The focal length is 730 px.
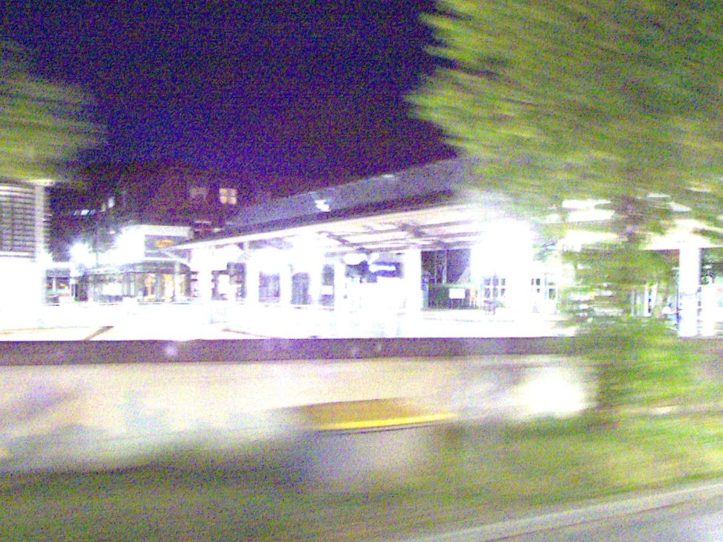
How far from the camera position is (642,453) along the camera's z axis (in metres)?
6.76

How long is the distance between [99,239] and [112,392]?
64.2 meters

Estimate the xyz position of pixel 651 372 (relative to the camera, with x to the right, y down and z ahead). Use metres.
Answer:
(2.73, 0.94, 7.23)

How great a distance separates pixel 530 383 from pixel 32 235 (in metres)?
29.4

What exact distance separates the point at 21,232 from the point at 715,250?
30.0 metres

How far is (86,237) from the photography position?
7309 centimetres

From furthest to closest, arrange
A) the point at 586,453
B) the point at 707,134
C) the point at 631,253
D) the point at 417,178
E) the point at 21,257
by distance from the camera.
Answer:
the point at 21,257 → the point at 417,178 → the point at 631,253 → the point at 707,134 → the point at 586,453

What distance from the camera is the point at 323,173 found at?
72780 millimetres

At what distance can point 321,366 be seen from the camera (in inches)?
278

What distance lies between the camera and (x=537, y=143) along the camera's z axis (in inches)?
296

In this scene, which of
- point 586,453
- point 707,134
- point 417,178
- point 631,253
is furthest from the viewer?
point 417,178

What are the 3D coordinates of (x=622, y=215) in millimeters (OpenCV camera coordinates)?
(2594, -527, 7686)

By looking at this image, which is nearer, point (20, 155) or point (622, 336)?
point (20, 155)

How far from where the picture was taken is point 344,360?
7191mm

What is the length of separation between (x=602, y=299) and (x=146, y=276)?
64015mm

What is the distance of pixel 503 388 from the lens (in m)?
8.37

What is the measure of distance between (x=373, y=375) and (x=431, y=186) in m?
14.4

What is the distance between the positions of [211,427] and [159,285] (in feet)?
174

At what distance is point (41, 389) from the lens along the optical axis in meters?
5.28

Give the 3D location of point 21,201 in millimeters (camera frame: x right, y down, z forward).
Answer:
(-15170, -2981, 31611)

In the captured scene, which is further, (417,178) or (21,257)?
(21,257)

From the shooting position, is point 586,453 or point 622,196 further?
point 622,196

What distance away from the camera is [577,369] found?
29.3ft
